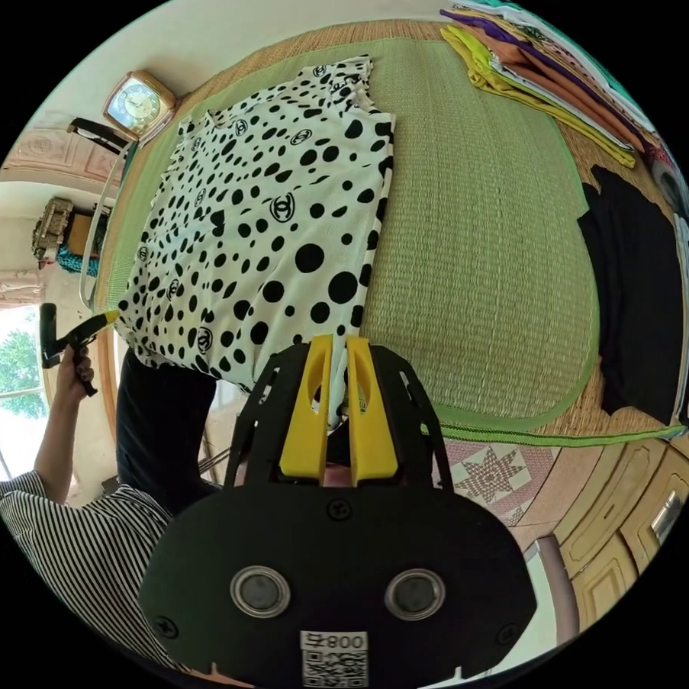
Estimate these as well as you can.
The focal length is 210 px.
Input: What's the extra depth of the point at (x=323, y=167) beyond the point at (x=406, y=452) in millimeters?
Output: 119
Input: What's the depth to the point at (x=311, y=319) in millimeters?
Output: 188
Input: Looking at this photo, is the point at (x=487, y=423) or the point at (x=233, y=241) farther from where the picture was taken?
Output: point at (x=233, y=241)
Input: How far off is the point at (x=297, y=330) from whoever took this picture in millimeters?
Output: 191
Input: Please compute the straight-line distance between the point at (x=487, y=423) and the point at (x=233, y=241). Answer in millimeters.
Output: 318
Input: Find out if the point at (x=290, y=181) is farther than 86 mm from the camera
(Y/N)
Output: Y
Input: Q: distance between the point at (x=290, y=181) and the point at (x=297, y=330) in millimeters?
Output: 168
